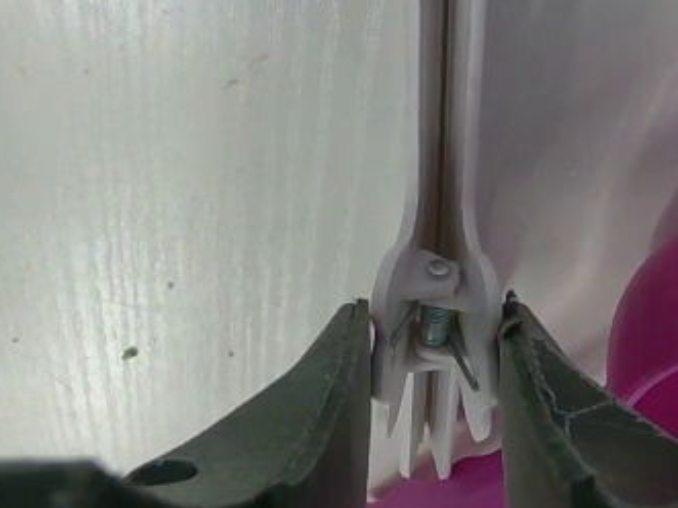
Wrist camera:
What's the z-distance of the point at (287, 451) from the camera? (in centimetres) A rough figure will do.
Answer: 8 centimetres
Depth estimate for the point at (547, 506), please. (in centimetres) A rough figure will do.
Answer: 8 centimetres
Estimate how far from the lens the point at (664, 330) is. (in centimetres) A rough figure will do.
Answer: 14 centimetres
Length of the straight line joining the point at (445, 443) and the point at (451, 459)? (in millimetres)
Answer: 11 millimetres
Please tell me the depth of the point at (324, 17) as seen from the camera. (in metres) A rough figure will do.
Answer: 0.15 metres
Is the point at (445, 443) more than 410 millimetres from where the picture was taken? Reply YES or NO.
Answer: NO
